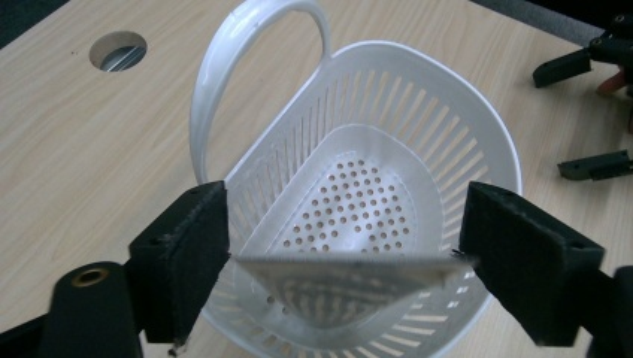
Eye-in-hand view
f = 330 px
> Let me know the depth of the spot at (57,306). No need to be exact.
0.06 meters
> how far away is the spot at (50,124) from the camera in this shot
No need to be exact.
0.26 meters
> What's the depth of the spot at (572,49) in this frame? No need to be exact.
0.32 meters
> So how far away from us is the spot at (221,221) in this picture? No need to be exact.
0.09 meters
